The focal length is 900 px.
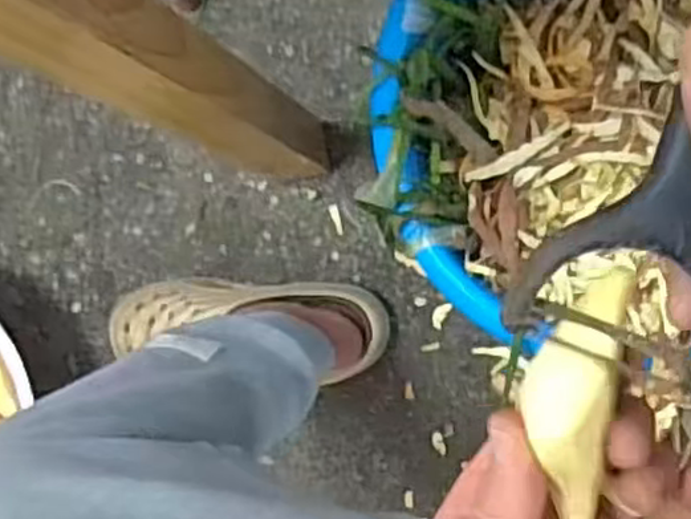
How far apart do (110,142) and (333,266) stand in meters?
0.28

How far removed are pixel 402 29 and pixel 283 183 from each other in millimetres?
373

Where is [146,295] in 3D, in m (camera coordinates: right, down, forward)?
(-0.198, 0.038, 0.955)

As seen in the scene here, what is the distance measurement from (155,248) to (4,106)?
238 mm

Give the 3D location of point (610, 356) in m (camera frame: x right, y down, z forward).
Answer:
(0.072, 0.026, 0.239)

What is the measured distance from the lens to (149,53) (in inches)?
23.83

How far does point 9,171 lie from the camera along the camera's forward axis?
1.07m

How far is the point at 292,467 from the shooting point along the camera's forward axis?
0.97 meters

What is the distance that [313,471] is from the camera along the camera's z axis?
0.97 meters

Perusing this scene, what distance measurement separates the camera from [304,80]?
0.99 metres

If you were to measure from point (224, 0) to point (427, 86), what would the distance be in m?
0.43

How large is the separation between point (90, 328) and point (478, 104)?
0.55 metres

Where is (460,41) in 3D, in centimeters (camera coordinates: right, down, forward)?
(8.7, -16.0, 67.6)

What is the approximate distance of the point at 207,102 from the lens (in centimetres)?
65.5

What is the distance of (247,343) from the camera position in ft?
2.50

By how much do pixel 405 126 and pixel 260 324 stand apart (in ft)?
0.83

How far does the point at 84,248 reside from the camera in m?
1.04

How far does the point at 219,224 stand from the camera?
3.285 feet
